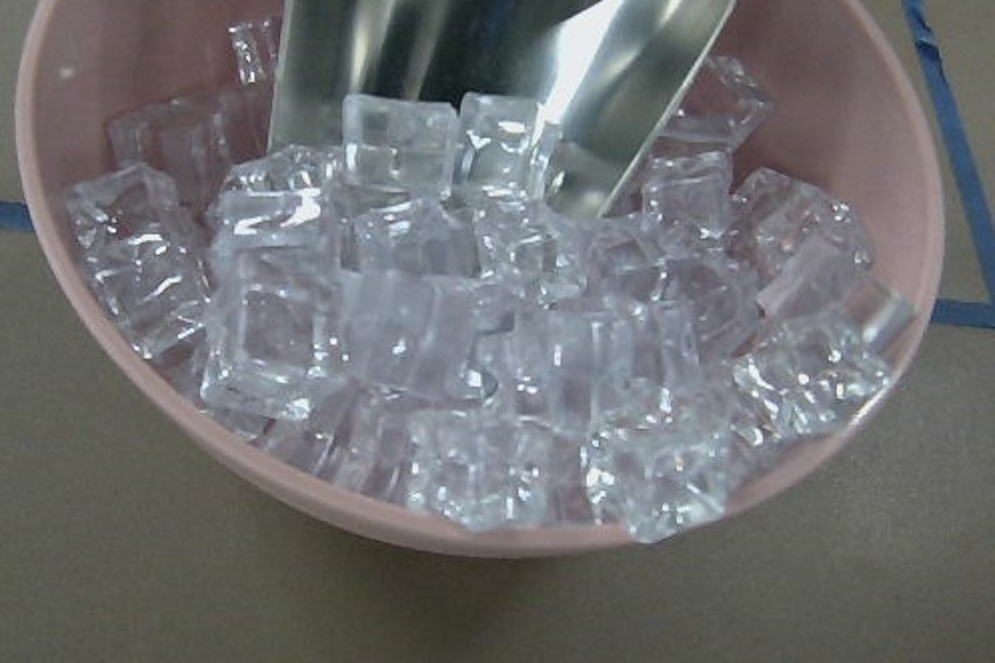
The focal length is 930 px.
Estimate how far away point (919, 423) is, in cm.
29.7
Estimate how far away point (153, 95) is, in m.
0.238
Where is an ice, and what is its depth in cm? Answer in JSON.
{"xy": [403, 143], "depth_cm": 22.1}
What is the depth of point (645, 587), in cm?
26.0
